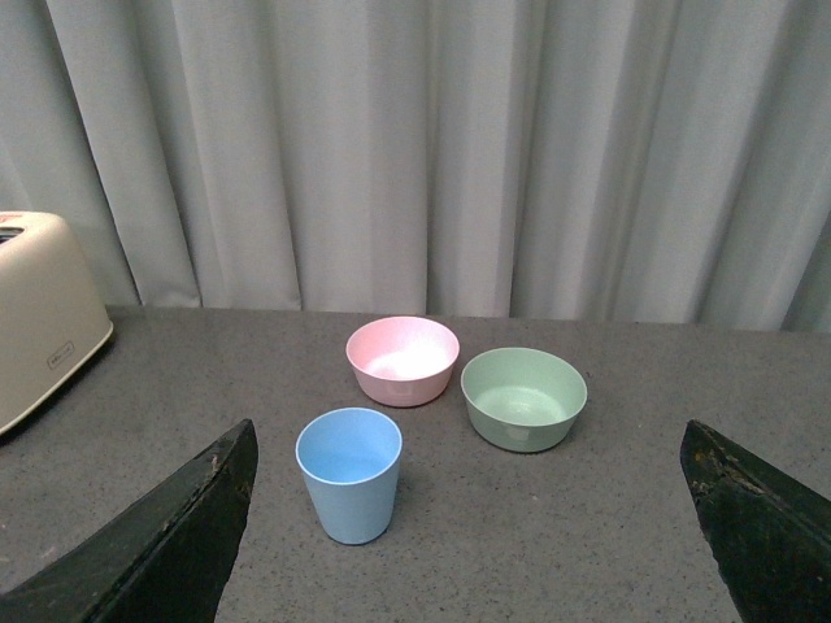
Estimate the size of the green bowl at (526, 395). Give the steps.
True size ≈ 11.4 cm
Endpoints: (466, 400), (586, 400)
Size in the image = 586 - 466 = 120 px
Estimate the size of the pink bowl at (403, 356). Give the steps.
True size ≈ 11.3 cm
Endpoints: (349, 361), (455, 361)
Size in the image = 455 - 349 = 106 px
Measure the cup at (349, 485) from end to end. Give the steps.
True size ≈ 10.2 cm
Endpoints: (349, 408), (349, 544)
Size in the image = 544 - 408 = 136 px
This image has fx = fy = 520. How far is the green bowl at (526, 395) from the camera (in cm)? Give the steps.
Depth = focal length * true size / size in the image = 520 * 11.4 / 120 = 49.4 cm
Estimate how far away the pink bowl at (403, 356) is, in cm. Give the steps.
Depth = focal length * true size / size in the image = 520 * 11.3 / 106 = 55.4 cm
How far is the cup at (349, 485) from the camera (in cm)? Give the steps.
Depth = focal length * true size / size in the image = 520 * 10.2 / 136 = 39.0 cm
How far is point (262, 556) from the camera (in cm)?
38.8
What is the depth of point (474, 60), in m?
0.547
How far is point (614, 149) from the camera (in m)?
0.592
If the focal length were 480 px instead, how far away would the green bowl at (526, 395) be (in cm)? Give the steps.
Depth = focal length * true size / size in the image = 480 * 11.4 / 120 = 45.6 cm
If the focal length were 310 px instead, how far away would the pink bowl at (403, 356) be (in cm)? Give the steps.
Depth = focal length * true size / size in the image = 310 * 11.3 / 106 = 33.0 cm
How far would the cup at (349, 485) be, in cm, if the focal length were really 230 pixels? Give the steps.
Depth = focal length * true size / size in the image = 230 * 10.2 / 136 = 17.2 cm
